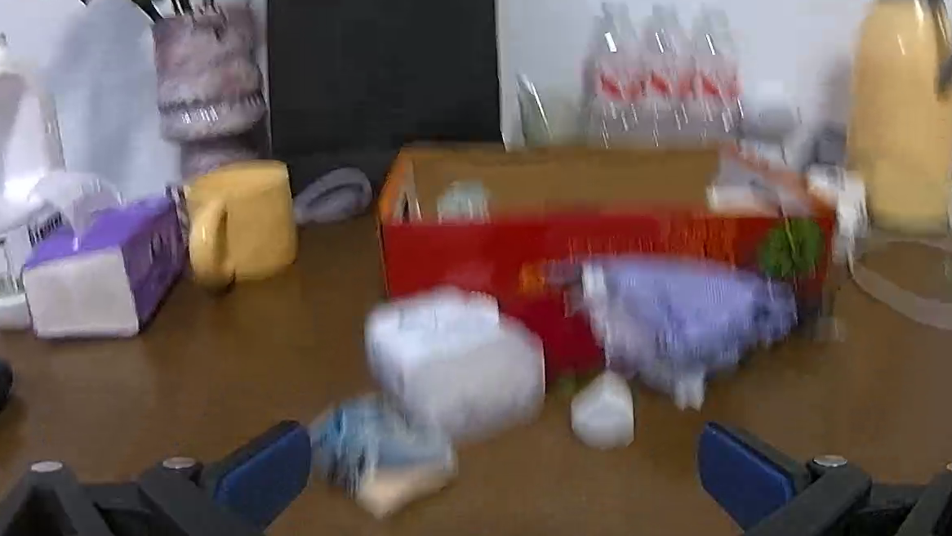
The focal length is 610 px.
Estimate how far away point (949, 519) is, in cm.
7.4
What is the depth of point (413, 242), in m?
0.383
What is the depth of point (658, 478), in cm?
26.2
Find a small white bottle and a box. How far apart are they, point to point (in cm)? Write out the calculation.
Small white bottle: at (603, 411), depth ≈ 27.7 cm
Box: at (589, 245), depth ≈ 39.3 cm
Difference across the image ≈ 8.3 cm
Depth difference = 39.3 − 27.7 = 11.6 cm
Distance = √(difference across the image² + depth difference²) = √(8.3² + 11.6²) = 14.3 cm
